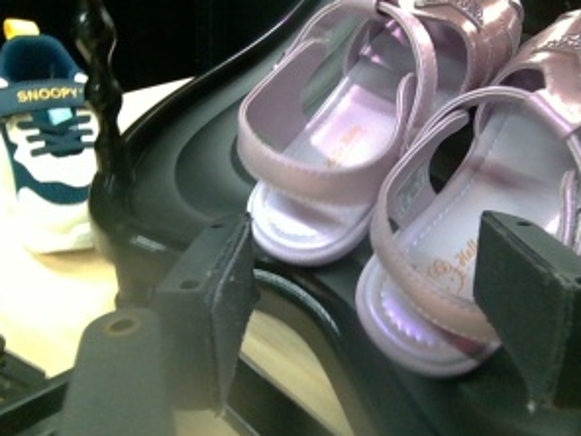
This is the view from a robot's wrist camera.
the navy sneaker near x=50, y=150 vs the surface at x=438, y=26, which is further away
the navy sneaker near x=50, y=150
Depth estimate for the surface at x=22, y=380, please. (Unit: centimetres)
21.2 cm
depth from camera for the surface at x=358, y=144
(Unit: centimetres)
18.8 cm
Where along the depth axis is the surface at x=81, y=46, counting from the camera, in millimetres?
184 mm
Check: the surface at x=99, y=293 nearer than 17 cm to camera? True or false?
false
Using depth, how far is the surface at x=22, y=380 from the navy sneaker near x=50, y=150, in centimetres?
17.5 cm
